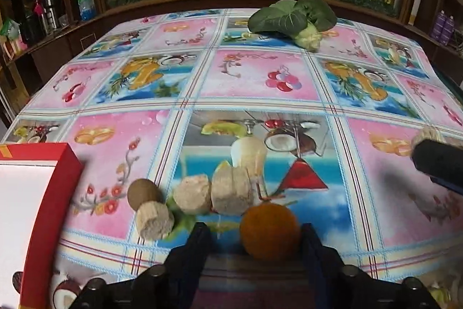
To fit around the orange, the fingers should spread 3.0 centimetres.
Going straight from the leafy green vegetable at column 293, row 20 to the brown kiwi at column 144, row 193 covers 31.0 centimetres.
Measured from the camera, the orange is 10.2 centimetres away.
